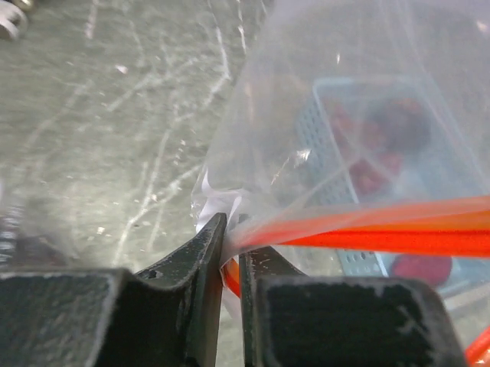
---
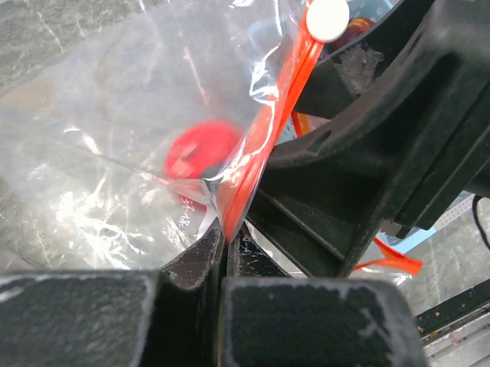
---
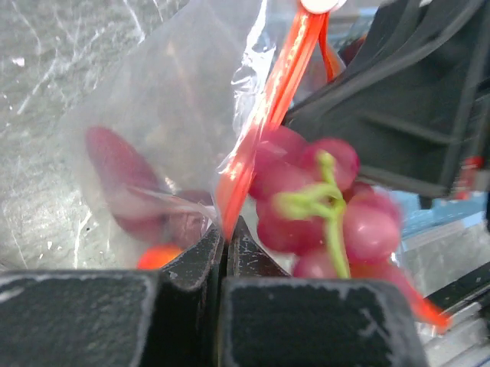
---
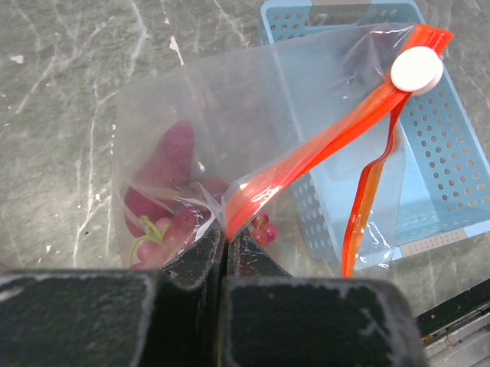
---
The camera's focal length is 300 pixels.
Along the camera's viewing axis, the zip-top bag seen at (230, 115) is 390 mm out.
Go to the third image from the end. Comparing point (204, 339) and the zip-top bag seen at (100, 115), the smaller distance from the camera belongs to point (204, 339).
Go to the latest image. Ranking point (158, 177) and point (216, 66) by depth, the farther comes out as point (216, 66).
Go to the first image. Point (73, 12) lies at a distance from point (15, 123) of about 192 mm.
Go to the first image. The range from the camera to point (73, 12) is 417 mm.
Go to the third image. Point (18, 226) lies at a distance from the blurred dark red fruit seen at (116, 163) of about 112 mm.
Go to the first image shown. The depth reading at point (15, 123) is 341 mm.
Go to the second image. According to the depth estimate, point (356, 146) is 91 mm from the camera.
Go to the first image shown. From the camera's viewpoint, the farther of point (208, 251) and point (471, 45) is point (471, 45).
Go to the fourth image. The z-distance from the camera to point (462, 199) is 352 mm.
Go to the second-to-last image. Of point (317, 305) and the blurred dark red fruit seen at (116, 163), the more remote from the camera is the blurred dark red fruit seen at (116, 163).
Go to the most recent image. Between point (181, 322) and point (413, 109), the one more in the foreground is point (181, 322).
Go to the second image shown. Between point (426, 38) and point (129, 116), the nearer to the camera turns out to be point (426, 38).
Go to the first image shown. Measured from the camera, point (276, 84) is 461 mm away.
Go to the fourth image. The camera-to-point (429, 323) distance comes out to 357 mm.
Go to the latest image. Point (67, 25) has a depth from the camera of 362 mm.
